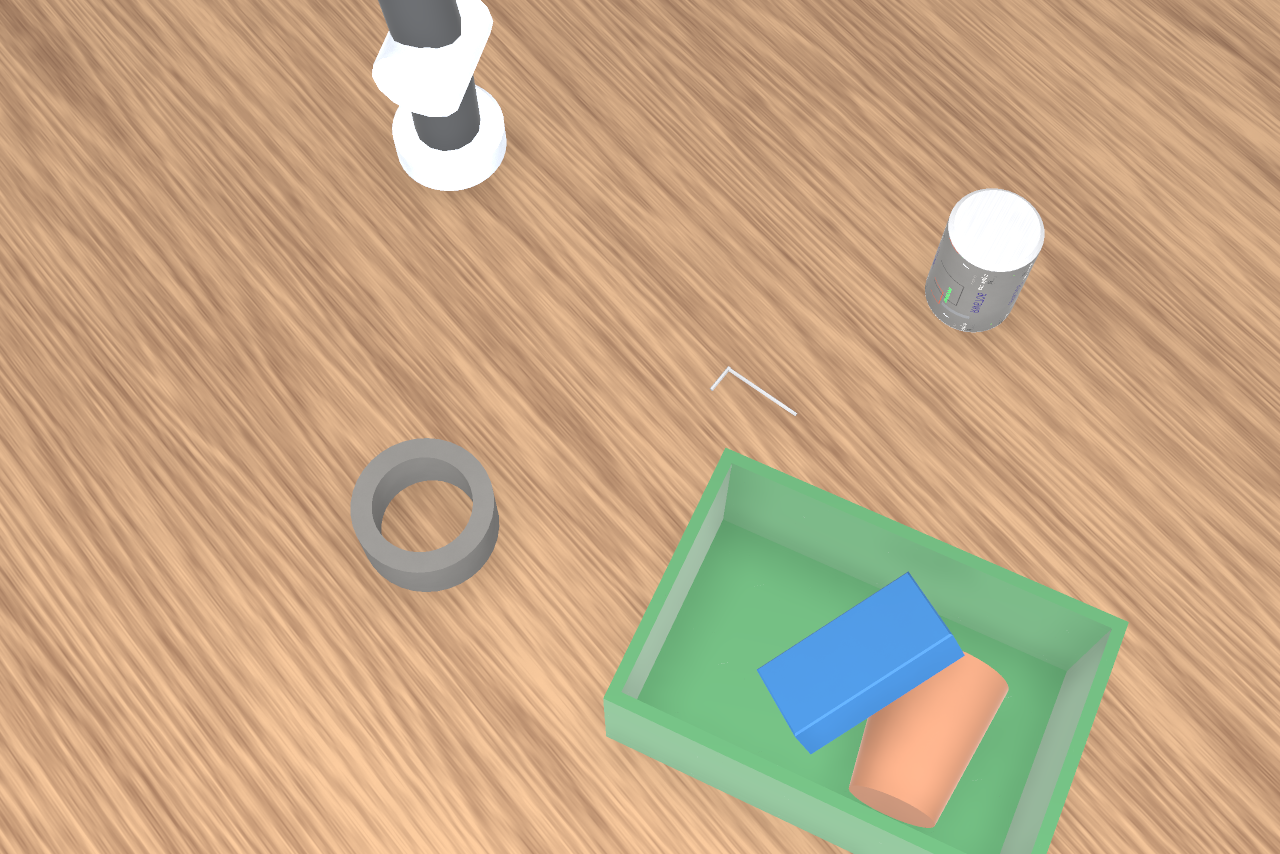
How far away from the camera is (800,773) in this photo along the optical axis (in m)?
1.106

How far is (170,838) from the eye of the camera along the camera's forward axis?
1.089m

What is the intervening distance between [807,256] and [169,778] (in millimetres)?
652

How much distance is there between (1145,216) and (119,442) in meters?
0.873

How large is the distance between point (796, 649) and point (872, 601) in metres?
0.062

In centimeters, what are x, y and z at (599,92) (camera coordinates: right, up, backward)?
(-3.6, 29.7, -134.7)

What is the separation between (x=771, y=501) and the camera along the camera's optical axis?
110.7 cm

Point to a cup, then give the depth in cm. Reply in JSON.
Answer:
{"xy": [926, 742], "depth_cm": 103.4}

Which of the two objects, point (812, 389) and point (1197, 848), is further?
point (812, 389)

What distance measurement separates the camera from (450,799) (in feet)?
3.612

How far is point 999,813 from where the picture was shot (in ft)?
3.595

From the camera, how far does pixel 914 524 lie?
46.71 inches

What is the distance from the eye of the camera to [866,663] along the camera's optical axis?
40.49 inches

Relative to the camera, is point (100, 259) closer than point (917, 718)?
No

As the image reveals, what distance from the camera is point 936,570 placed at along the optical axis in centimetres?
108.0

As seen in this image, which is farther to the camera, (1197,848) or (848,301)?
(848,301)

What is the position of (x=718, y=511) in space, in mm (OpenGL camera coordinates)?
(58, -63, -1126)

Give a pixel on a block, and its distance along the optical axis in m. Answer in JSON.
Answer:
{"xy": [859, 663], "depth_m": 1.030}

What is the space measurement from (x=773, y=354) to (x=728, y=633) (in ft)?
0.787
